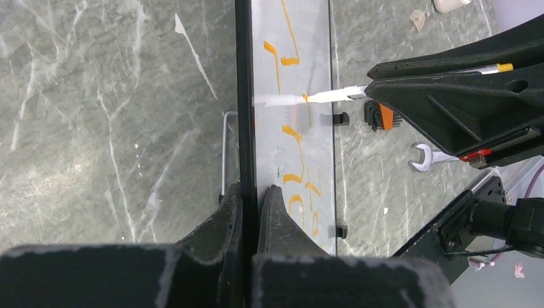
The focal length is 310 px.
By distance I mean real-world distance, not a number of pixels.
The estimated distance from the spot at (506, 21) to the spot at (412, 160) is 39.0 centimeters.
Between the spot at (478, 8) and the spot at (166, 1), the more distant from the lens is the spot at (478, 8).
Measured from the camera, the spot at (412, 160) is 51.2 centimeters away.
